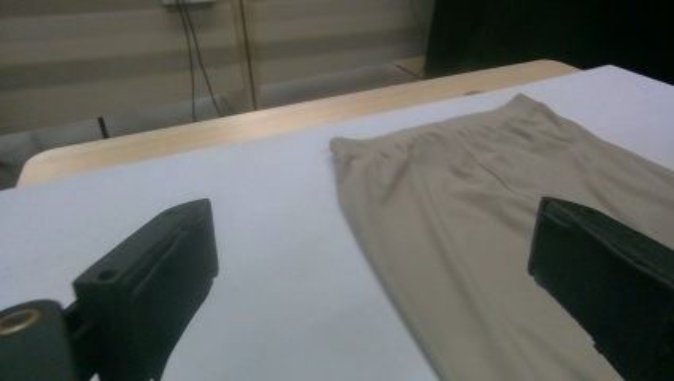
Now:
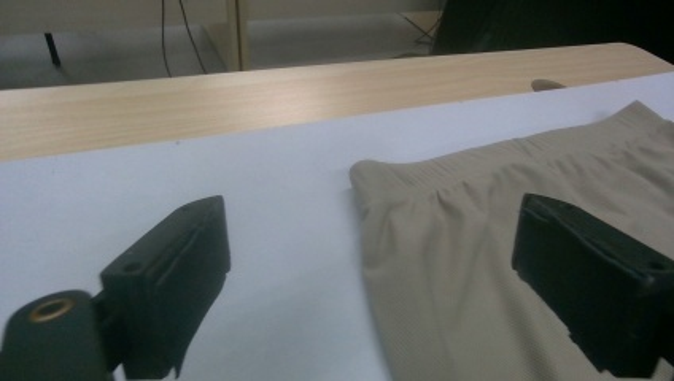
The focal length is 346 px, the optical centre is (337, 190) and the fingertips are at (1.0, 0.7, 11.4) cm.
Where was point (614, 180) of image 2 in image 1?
[495, 137]
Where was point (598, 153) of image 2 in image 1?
[487, 124]
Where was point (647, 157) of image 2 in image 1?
[524, 125]
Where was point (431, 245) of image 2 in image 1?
[373, 172]
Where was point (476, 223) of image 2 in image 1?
[399, 160]
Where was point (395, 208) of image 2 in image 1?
[354, 158]
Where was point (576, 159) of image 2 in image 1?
[470, 128]
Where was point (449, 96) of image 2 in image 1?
[402, 107]
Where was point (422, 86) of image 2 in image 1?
[384, 103]
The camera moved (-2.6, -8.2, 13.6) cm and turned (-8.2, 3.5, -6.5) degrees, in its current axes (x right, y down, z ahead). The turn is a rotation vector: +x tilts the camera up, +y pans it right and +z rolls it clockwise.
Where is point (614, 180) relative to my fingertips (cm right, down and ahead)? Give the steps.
Same point in image 1: (495, 137)
Lens distortion: small
Corrected for the turn = (495, 137) rotated by (8.2, -3.5, 6.5) degrees = (482, 104)
Parallax in x = 482 − 614 = -132 px
Pixels from centre = 482 − 337 = 145 px
Depth = (focal length × move right − pixels from centre × move ahead) ÷ parallax = (346 × (-2.6) − 145 × 13.6) ÷ (-132) = (-899.6 − 1972) ÷ (-132) = -2871.6 ÷ (-132) = 21.8 cm
Right of the camera ≈ 17.7 cm
Down from the camera ≈ -0.7 cm
Offset = (right, down, depth) − fingertips = (17.7, -0.7, 21.8) − (1.0, 0.7, 11.4) = (16.7, -1.4, 10.4) cm
Between the fingers? no
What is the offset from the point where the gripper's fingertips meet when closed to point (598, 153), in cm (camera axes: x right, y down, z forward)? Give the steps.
Same point in image 1: (487, 124)
Lens distortion: small
Corrected for the turn = (487, 124) rotated by (8.2, -3.5, 6.5) degrees = (476, 90)
Parallax in x = 476 − 598 = -122 px
Pixels from centre = 476 − 337 = 139 px
Depth = (focal length × move right − pixels from centre × move ahead) ÷ parallax = (346 × (-2.6) − 139 × 13.6) ÷ (-122) = (-899.6 − 1890.4) ÷ (-122) = -2790 ÷ (-122) = 22.9 cm
Right of the camera ≈ 17.5 cm
Down from the camera ≈ -2.5 cm
Offset = (right, down, depth) − fingertips = (17.5, -2.5, 22.9) − (1.0, 0.7, 11.4) = (16.5, -3.2, 11.5) cm
Between the fingers? no
